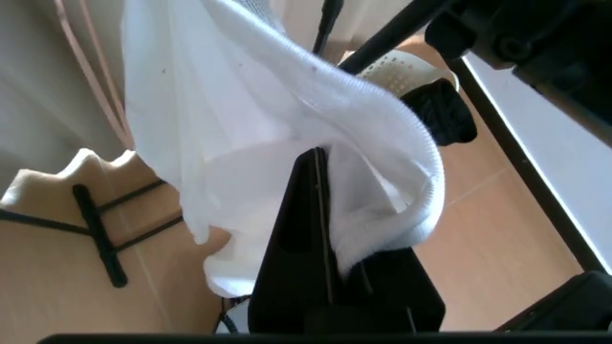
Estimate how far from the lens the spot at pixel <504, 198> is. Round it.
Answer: 57 in
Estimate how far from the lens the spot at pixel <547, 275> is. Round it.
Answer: 54 in
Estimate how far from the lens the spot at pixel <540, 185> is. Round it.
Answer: 57 in
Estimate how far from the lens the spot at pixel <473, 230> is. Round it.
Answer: 54 in
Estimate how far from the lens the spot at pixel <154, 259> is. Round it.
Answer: 45 in
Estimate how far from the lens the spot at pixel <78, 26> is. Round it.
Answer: 26 in
